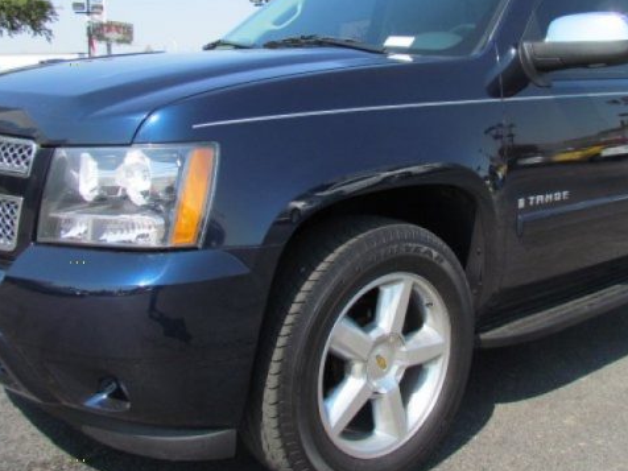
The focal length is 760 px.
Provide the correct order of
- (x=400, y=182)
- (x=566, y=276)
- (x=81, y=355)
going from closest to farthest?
1. (x=81, y=355)
2. (x=400, y=182)
3. (x=566, y=276)

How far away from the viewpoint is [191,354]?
6.69 ft

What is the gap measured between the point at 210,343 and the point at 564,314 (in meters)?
1.64

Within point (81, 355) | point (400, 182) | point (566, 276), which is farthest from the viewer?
point (566, 276)

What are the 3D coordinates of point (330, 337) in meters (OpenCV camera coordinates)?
(0.05, 0.31, 2.33)

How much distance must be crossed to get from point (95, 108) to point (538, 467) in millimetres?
1936

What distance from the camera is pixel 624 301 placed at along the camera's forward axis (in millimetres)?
3358

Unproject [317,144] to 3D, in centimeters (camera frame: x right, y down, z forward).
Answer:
(1, -27, 223)

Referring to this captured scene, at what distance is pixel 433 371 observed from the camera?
2689 millimetres

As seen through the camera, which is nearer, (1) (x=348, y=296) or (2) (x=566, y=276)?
(1) (x=348, y=296)

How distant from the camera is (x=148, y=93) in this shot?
2180mm

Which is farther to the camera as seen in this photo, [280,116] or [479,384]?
[479,384]

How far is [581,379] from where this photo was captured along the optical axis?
140 inches

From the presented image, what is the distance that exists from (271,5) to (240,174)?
222cm

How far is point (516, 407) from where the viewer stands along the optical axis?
10.7 feet

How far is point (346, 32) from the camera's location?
327 cm

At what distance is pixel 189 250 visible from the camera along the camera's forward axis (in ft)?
6.63

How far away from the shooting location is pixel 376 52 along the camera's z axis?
9.42ft

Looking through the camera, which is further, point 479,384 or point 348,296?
point 479,384

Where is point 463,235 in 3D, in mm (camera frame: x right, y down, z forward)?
(550, -1, 2791)

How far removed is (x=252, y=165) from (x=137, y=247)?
1.24ft

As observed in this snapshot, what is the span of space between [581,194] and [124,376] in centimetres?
195

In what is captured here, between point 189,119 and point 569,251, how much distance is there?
177 cm
